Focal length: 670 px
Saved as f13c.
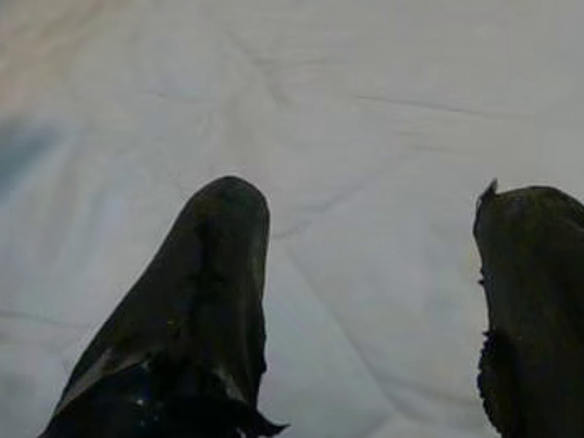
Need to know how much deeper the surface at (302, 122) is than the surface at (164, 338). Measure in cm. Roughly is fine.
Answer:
It's 33cm farther away.
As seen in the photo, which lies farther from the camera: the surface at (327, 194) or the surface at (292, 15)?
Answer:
The surface at (292, 15) lies farther out.
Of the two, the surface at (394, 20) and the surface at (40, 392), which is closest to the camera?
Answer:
The surface at (40, 392) is closer to the camera.
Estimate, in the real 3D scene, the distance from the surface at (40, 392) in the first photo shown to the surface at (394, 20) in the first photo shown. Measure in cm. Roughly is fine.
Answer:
It's about 32cm.
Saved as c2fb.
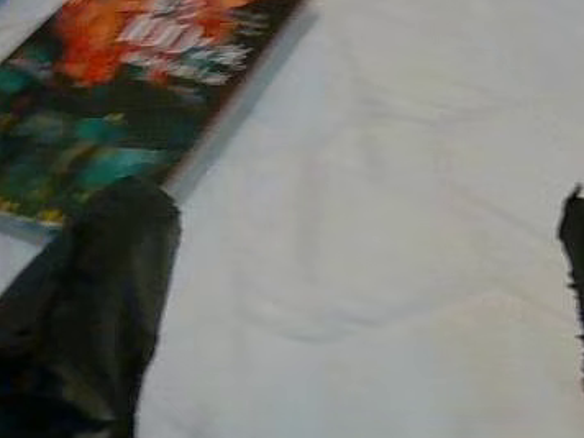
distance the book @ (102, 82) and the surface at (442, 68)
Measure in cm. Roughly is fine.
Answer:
19cm
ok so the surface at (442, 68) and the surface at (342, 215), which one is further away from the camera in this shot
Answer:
The surface at (442, 68) is deeper.
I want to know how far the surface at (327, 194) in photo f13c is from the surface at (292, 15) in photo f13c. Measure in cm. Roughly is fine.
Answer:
My estimate is 18cm.
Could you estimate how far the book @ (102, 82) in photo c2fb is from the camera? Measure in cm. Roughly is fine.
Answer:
Looks like 36cm.
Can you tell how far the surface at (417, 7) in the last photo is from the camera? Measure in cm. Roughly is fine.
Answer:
It's about 40cm away.
